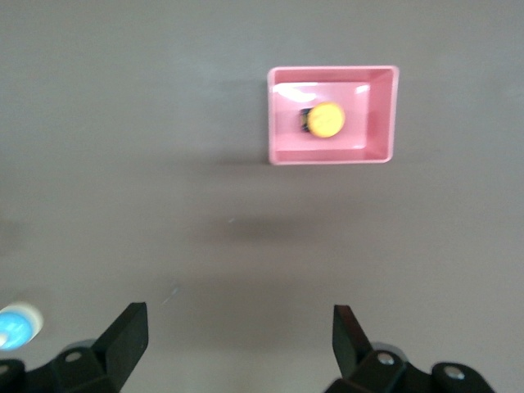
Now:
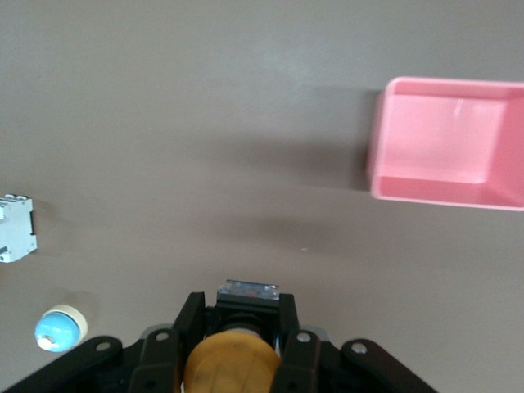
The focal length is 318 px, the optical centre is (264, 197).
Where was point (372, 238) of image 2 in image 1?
[285, 203]
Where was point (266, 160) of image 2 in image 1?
[188, 146]
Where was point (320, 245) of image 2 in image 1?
[244, 214]
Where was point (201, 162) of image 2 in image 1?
[133, 154]
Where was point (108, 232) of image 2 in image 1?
[53, 227]
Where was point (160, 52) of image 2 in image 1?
[85, 62]
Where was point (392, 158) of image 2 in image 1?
[291, 134]
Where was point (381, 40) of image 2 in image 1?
[268, 41]
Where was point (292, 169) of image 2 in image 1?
[212, 152]
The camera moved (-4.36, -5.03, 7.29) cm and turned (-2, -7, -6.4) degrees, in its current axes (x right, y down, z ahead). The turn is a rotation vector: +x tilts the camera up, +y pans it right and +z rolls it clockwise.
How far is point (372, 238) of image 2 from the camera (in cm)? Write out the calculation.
In image 1: (285, 203)
Lens distortion: small
With the camera's turn undone = (285, 203) rotated by (2, 7, 6.4) degrees = (324, 196)
Disparity in x = 324 - 372 = -48 px
Pixels from centre = 324 - 264 = 60 px
Depth = (focal length * move right - pixels from centre * move ahead) / disparity = (318 * (-4.36) - 60 * 7.29) / (-48) = (-1386.48 - 437.4) / (-48) = -1823.88 / (-48) = 38.0 cm
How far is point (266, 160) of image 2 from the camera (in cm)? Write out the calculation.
In image 1: (188, 146)
Lens distortion: small
With the camera's turn undone = (188, 146) rotated by (2, 7, 6.4) degrees = (234, 130)
Disparity in x = 234 - 266 = -32 px
Pixels from centre = 234 - 264 = -30 px
Depth = (focal length * move right - pixels from centre * move ahead) / disparity = (318 * (-4.36) - (-30) * 7.29) / (-32) = (-1386.48 - (-218.7)) / (-32) = -1167.78 / (-32) = 36.5 cm
